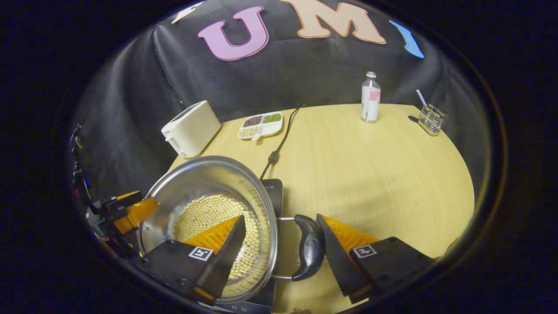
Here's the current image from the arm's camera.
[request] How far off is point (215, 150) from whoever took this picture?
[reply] That's 16.8 in.
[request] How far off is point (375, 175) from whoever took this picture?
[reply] That's 9.9 in.
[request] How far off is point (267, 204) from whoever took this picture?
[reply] That's 5.0 in.
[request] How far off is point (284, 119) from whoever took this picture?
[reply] That's 19.3 in.
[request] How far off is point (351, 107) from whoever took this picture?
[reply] That's 18.9 in.
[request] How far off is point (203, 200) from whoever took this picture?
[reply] That's 8.9 in.
